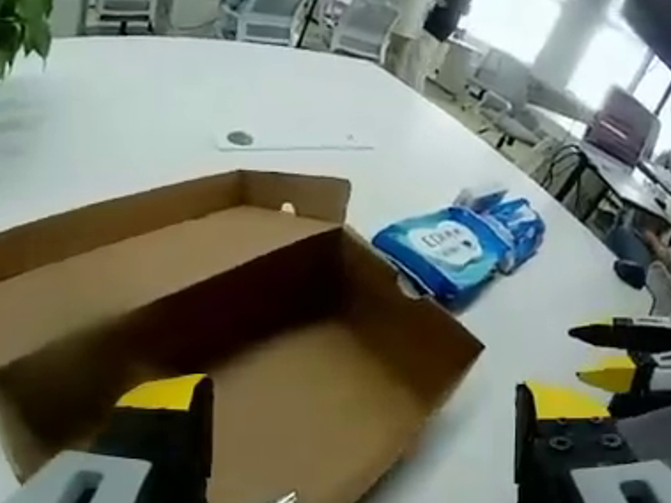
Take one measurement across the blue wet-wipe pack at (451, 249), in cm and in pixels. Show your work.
Actual size: about 11.6 cm
Endpoints: (415, 218), (487, 281)
Size in pixels = sqrt((487 - 415)^2 + (281 - 218)^2) = 96 px
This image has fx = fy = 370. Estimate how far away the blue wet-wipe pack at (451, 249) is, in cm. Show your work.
Depth = focal length * actual size / size in pixels = 370 * 11.6 / 96 = 44.7 cm
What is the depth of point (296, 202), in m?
0.347
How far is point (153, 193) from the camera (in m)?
0.314
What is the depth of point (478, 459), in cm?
26.0
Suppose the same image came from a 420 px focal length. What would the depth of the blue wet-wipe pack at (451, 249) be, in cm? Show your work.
Depth = focal length * actual size / size in pixels = 420 * 11.6 / 96 = 50.8 cm
